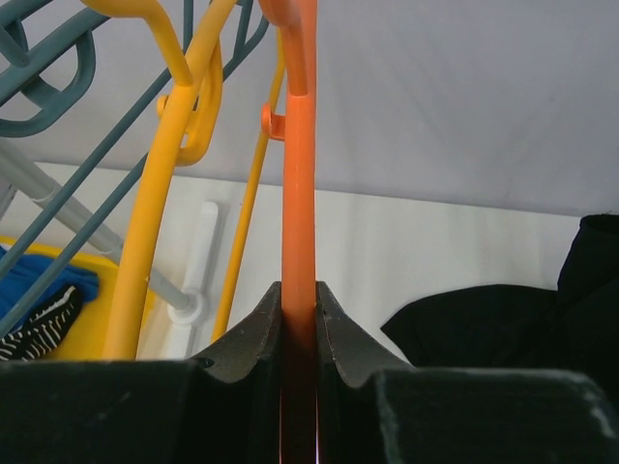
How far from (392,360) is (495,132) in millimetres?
511

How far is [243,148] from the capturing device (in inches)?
24.30

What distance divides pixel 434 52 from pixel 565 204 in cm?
37.5

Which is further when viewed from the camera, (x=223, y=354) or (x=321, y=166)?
(x=321, y=166)

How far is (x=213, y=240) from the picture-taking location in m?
0.62

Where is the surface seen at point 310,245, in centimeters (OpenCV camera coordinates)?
(0.0, 0.3, 11.7)

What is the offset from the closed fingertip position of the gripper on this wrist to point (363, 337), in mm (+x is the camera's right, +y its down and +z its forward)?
(17, 5, -57)

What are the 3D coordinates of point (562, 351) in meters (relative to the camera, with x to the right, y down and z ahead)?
(0.325, 0.149, 0.481)

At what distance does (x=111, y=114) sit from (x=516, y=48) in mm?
564

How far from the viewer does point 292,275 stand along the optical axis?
0.370ft

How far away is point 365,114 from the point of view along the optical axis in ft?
1.68

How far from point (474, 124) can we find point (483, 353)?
31.0 centimetres

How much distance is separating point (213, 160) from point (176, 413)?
2.175 ft

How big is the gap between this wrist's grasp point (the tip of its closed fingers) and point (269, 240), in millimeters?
492

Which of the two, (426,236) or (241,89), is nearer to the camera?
(241,89)

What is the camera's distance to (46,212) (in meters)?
0.22

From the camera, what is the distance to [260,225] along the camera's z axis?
65.0 cm

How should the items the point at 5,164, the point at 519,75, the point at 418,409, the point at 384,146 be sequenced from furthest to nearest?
the point at 384,146 → the point at 519,75 → the point at 5,164 → the point at 418,409

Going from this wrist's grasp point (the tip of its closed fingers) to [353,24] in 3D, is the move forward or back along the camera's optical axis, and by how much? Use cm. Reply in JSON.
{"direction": "forward", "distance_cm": 25.2}

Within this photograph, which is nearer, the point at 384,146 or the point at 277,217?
the point at 384,146

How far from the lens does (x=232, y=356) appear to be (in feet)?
0.25

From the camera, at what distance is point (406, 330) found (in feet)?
1.81

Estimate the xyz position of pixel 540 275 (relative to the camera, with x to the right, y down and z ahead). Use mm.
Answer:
(359, 63, 584)

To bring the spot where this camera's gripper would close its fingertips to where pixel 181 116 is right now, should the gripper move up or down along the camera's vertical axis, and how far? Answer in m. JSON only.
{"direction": "up", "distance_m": 0.064}

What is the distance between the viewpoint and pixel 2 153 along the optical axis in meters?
0.23

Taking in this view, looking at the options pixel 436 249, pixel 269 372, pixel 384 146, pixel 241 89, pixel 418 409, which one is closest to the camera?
pixel 418 409
